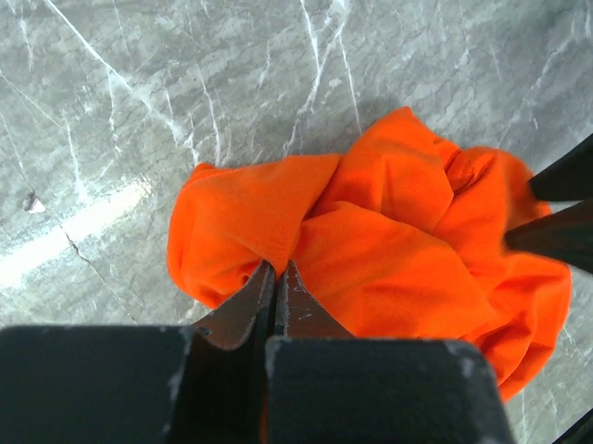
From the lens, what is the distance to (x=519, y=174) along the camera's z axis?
0.24m

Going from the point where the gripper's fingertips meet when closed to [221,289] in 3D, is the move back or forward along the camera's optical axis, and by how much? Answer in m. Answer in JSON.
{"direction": "forward", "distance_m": 0.024}

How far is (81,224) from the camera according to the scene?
0.22m

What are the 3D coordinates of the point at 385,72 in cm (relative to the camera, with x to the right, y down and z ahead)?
(6.4, -10.8, 25.6)

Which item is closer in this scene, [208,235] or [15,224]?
[208,235]

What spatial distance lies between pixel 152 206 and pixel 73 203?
4.5cm

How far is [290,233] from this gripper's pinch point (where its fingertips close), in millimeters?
23

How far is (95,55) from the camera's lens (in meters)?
0.21

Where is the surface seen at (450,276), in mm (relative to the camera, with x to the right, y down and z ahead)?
(80, 27, 186)

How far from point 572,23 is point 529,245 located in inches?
8.07

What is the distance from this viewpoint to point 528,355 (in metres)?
0.26

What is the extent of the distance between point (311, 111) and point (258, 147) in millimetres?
45

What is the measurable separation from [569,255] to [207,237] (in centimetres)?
20.5

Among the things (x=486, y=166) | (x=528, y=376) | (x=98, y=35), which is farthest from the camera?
(x=528, y=376)

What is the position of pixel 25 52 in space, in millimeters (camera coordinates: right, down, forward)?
(-151, -97, 201)

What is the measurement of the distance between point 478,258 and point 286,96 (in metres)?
0.16

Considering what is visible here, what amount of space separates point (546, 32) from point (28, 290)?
415 millimetres

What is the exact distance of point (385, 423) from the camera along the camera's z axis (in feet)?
0.10

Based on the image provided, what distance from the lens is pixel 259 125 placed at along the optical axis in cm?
23.8

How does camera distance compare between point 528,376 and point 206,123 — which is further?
point 528,376

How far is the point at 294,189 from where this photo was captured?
0.19 m

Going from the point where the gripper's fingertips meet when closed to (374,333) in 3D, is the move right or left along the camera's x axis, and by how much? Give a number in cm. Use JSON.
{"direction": "right", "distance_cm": 4.4}

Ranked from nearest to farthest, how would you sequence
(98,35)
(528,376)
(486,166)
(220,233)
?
1. (220,233)
2. (98,35)
3. (486,166)
4. (528,376)

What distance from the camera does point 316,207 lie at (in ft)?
0.68

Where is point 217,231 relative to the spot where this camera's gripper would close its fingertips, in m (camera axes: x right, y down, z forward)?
(-0.031, -0.014, 0.022)

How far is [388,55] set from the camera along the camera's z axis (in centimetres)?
25.5

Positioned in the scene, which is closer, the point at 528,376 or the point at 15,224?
the point at 15,224
